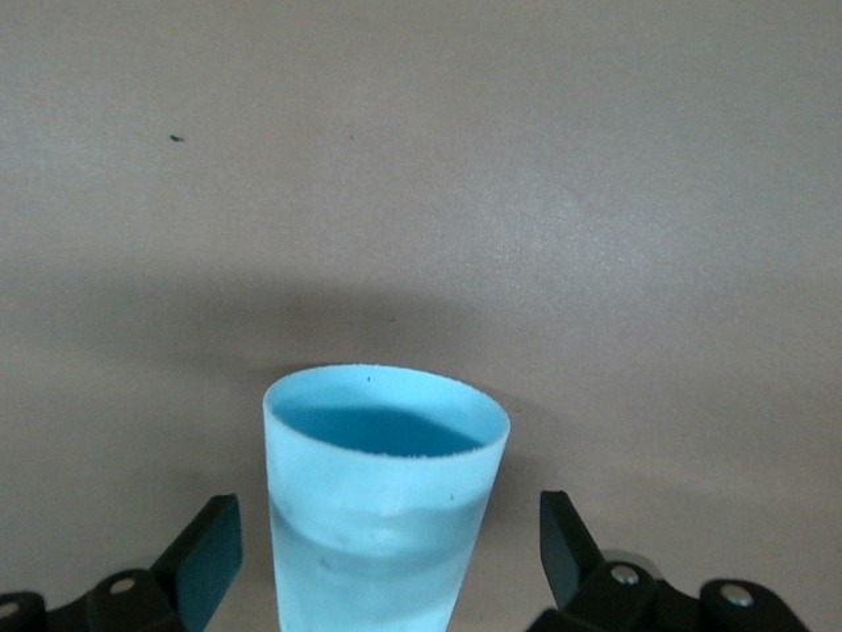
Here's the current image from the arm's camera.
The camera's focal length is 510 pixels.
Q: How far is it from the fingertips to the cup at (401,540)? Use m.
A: roughly 0.025m
